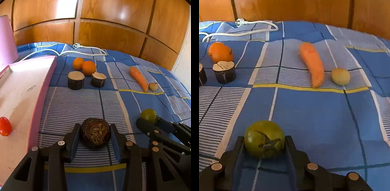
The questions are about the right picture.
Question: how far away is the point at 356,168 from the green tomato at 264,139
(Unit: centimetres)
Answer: 8.5 cm

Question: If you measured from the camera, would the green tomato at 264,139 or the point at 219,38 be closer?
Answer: The green tomato at 264,139

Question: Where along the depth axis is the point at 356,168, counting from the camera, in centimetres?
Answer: 10.3 cm

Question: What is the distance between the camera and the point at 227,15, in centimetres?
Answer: 38.4 cm

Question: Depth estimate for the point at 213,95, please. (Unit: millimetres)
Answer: 165 mm

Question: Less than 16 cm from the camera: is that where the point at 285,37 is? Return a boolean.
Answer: False

